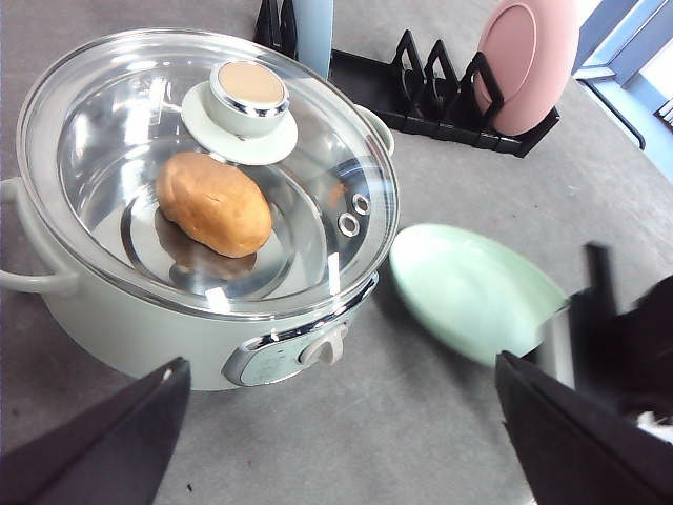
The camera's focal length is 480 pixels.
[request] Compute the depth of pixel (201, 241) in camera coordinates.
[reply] 36.7cm
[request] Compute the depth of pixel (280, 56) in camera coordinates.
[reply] 38.7cm
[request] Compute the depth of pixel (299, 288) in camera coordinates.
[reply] 39.7cm
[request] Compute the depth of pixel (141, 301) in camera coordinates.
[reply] 24.9cm
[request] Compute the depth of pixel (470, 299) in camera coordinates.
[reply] 52.3cm
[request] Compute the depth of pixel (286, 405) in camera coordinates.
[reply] 38.5cm
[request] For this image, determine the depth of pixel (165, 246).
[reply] 37.4cm
